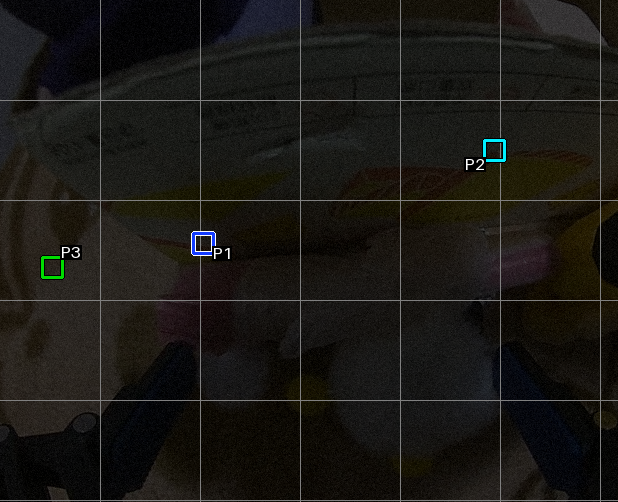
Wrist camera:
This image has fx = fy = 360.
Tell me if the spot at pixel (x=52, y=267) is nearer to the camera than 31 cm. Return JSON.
{"estimate": true}
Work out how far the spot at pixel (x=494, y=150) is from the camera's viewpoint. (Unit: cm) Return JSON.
{"estimate_cm": 8.5}
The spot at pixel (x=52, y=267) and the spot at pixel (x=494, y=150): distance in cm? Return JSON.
{"estimate_cm": 23.6}
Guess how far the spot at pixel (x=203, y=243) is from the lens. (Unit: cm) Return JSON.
{"estimate_cm": 13.1}
